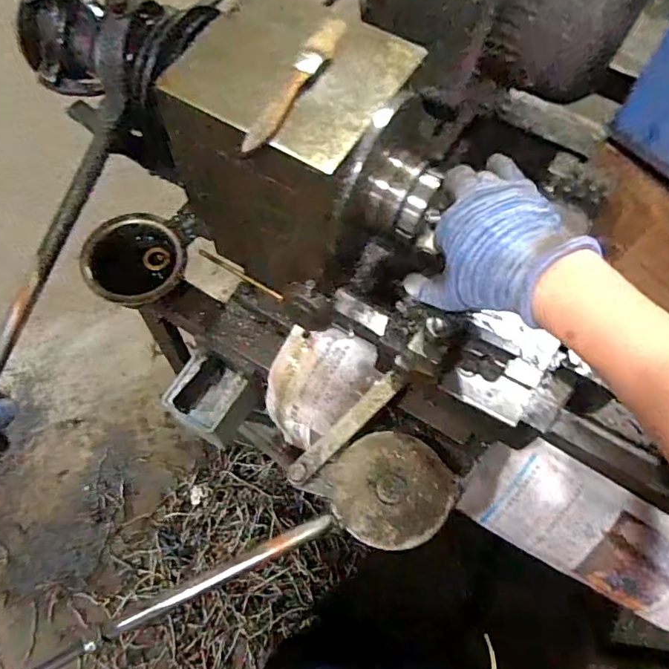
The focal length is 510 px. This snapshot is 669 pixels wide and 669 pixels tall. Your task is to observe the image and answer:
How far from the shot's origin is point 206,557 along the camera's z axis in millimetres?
1097

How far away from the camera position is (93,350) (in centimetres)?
152.3

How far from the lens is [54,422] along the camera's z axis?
132.8cm

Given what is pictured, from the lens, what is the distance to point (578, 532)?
22.07 inches

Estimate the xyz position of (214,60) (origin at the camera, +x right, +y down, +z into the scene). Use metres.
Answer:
(-0.107, -0.229, 0.482)

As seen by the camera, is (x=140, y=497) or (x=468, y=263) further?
(x=140, y=497)

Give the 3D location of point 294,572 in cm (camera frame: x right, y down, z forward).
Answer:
(-9.6, 55.6, 110.5)

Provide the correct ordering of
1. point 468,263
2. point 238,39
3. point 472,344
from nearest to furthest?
point 468,263 < point 472,344 < point 238,39

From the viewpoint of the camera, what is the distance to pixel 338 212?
1.515 feet

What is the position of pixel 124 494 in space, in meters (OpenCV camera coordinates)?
(-0.551, 0.421, 1.242)

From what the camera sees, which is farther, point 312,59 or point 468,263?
point 312,59

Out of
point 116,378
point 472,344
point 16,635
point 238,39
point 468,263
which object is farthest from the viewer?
point 116,378

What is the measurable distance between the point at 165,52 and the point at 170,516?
104.7 centimetres

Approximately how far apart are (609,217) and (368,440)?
43.9 cm

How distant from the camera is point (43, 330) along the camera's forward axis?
1418mm

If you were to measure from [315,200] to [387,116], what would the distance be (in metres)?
0.086

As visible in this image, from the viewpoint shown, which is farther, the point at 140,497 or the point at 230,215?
the point at 140,497

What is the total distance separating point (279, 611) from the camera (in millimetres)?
1095

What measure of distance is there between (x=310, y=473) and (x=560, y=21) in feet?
1.839

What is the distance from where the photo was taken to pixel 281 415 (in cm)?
70.6

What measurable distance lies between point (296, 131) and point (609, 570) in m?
0.547

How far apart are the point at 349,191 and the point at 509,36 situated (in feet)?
1.179

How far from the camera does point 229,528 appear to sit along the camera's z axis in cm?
113.3
